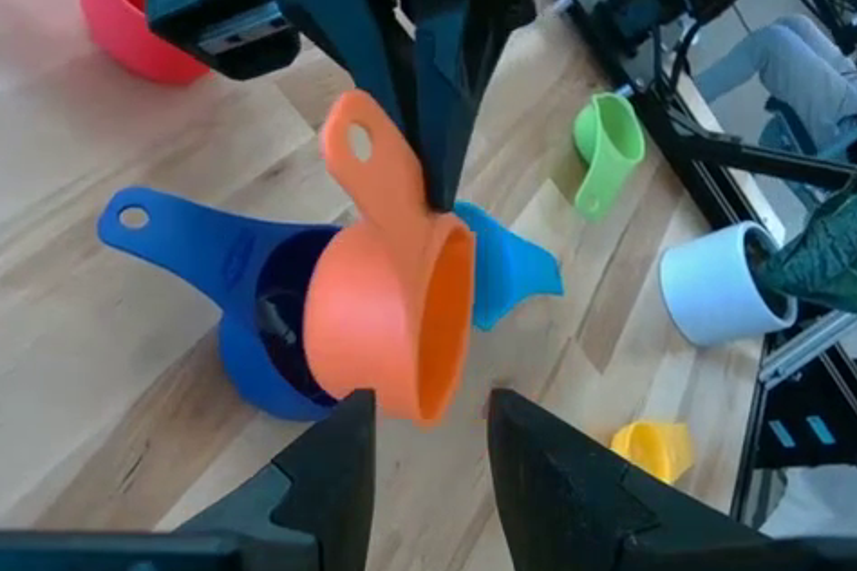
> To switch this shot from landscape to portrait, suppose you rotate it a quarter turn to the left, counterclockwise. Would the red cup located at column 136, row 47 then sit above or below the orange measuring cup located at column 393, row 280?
below
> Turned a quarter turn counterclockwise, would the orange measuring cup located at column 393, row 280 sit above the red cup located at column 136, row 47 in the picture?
yes
